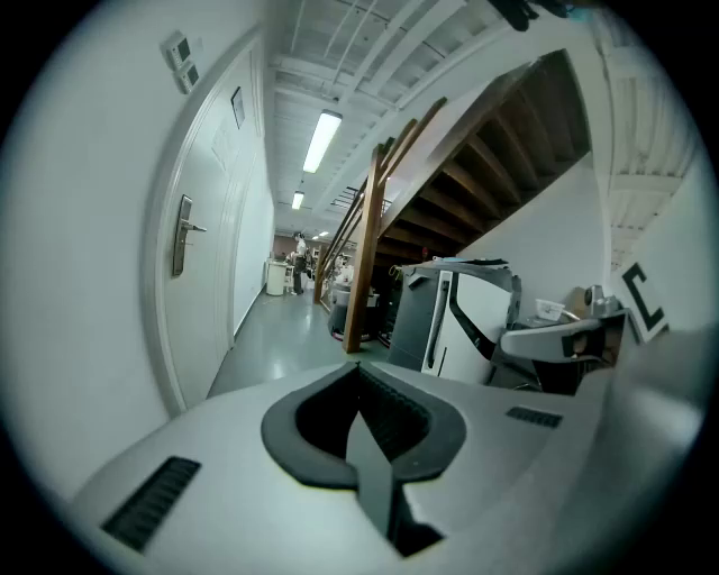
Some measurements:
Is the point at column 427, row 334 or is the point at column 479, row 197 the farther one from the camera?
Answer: The farther one is the point at column 479, row 197.
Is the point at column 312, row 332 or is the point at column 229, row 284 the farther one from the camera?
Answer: The farther one is the point at column 312, row 332.
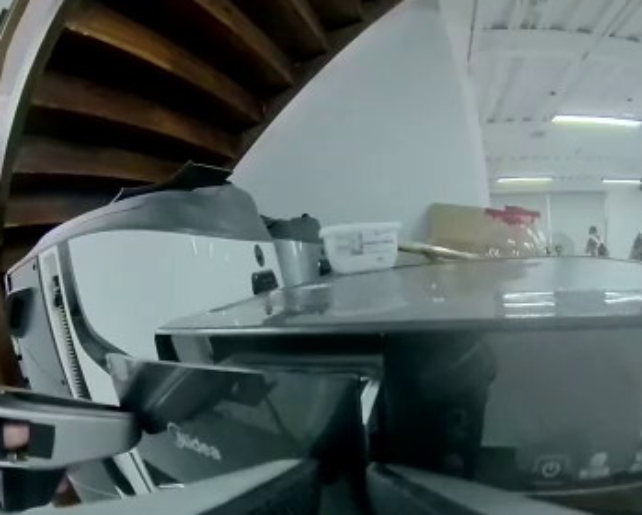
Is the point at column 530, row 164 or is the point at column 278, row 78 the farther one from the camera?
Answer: The farther one is the point at column 530, row 164.
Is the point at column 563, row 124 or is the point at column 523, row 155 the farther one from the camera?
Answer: The farther one is the point at column 523, row 155.
